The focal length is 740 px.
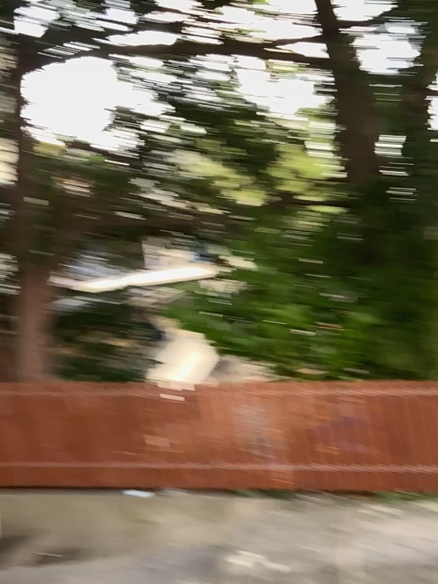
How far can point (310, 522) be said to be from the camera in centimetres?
233

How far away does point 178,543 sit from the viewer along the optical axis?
254 centimetres

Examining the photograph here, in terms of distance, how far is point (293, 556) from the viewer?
7.14 ft

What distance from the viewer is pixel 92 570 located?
2.52m
